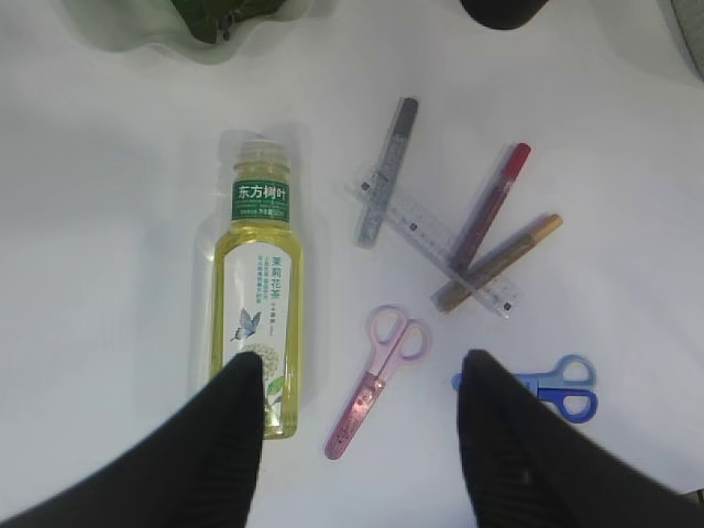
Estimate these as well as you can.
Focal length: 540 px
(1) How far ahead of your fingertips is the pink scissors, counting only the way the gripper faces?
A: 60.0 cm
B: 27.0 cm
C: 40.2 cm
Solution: B: 27.0 cm
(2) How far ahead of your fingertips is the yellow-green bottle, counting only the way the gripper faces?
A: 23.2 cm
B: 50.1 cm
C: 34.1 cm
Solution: A: 23.2 cm
